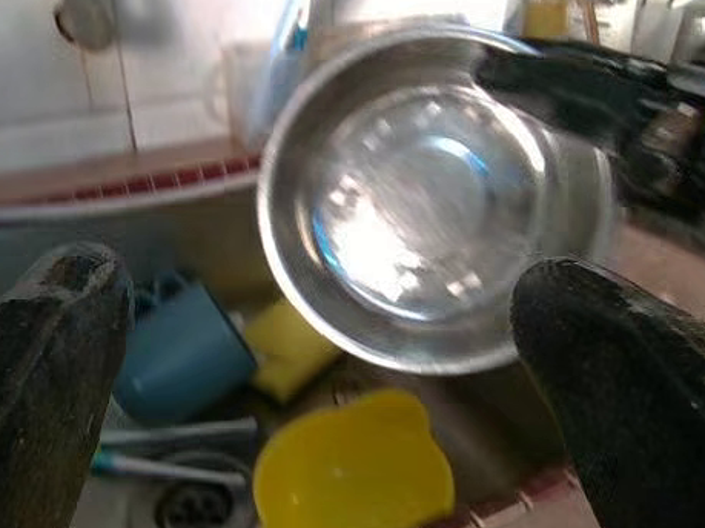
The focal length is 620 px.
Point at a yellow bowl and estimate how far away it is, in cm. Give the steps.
Pixel: (354, 476)
Edges: (259, 515), (433, 440)
Apparent span = √((433 - 259)² + (515 - 440)²) = 189 px
Real span ≈ 10.7 cm
Distance = focal length · real span / apparent span = 620 · 10.7 / 189 = 35.1 cm
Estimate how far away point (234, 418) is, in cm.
45.6
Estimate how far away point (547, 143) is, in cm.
26.9
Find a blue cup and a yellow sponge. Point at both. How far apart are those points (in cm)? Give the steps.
Blue cup: pixel (189, 358), depth ≈ 42.0 cm
Yellow sponge: pixel (292, 350), depth ≈ 48.8 cm
Offset in the image plane ≈ 7.2 cm
Depth offset = 48.8 - 42.0 = 6.8 cm
Total distance = √(offset in the image plane² + depth offset²) = √(7.2² + 6.8²) = 9.9 cm
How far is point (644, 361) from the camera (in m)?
0.071
